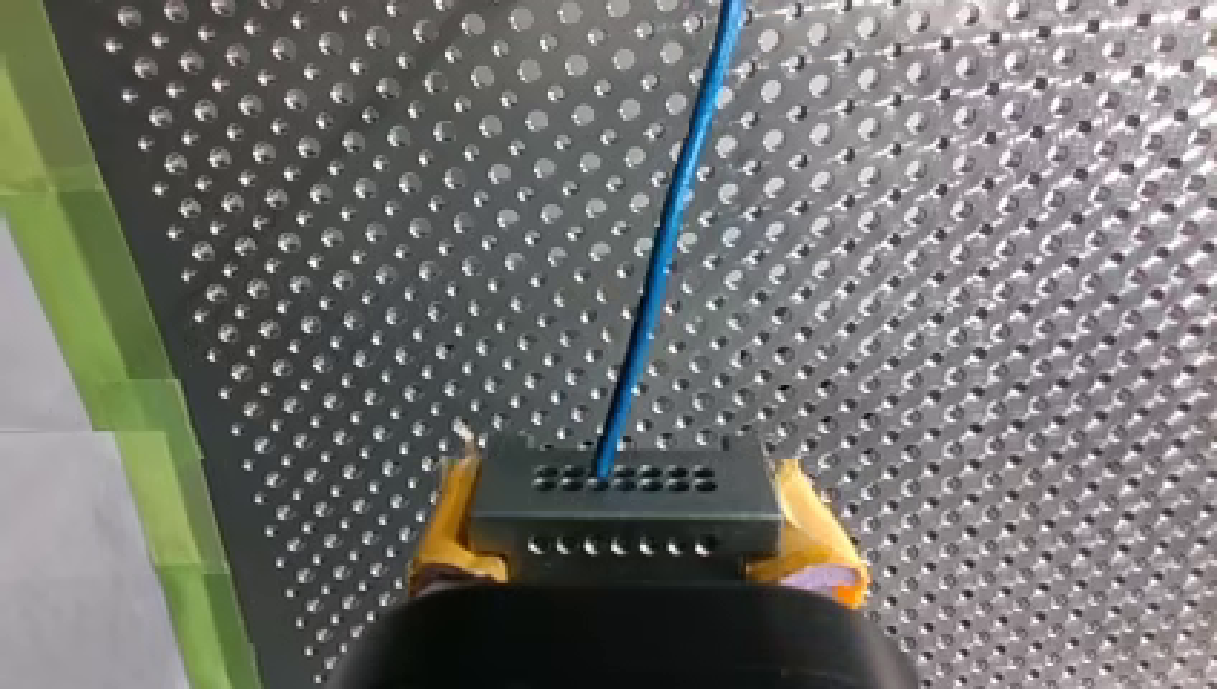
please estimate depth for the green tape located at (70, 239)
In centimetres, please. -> 39.3
